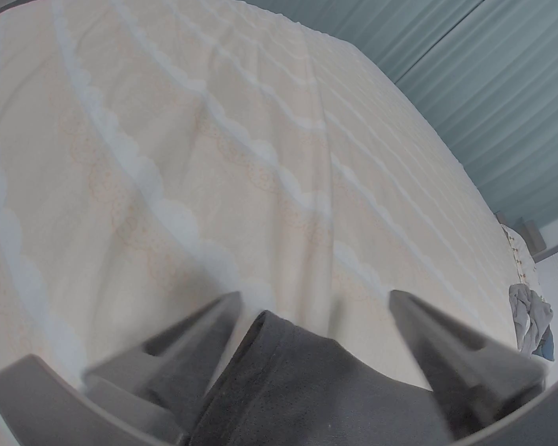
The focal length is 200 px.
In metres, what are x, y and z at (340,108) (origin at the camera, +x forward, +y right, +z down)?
(0.260, 0.086, -0.167)

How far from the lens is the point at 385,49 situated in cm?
89.8

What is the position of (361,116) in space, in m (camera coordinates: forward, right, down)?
(0.288, 0.132, -0.174)

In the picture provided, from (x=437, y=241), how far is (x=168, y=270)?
0.309 metres

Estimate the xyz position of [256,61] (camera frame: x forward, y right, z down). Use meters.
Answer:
(0.210, -0.036, -0.199)

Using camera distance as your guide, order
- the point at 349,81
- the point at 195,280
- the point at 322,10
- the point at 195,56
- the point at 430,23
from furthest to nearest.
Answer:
the point at 322,10
the point at 430,23
the point at 349,81
the point at 195,56
the point at 195,280

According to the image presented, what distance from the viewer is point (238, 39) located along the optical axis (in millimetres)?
218

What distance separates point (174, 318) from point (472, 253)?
491mm

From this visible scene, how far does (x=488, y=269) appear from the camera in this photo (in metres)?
0.331

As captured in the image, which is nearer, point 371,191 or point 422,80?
point 371,191

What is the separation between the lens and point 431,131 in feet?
2.363

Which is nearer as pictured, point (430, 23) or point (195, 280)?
point (195, 280)

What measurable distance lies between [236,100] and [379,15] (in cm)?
149.2

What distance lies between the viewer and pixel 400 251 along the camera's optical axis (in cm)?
18.2

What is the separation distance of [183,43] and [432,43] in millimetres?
1452

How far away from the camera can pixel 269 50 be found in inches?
9.53

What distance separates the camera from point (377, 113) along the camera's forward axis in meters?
0.347

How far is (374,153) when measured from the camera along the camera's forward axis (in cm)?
24.8

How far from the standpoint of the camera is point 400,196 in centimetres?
23.3

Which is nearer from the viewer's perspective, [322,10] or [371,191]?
[371,191]

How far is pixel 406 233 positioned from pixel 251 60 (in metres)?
0.282

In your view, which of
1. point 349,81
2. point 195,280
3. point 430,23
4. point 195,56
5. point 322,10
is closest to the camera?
point 195,280

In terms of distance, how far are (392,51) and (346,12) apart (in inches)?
16.94
